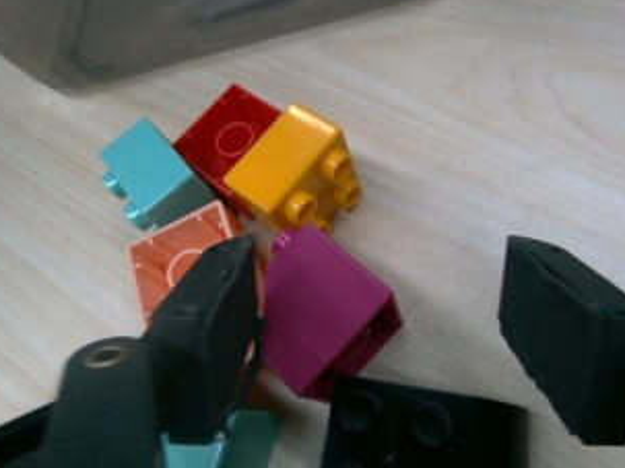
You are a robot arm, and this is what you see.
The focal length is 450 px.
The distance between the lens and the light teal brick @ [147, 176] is 5.3 inches.
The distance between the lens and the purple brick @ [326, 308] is 3.7 inches.
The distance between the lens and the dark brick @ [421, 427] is 3.8 inches.
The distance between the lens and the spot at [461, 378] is 4.7 inches.
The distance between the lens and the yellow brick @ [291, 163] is 4.9 inches.
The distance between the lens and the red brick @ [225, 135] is 5.8 inches.
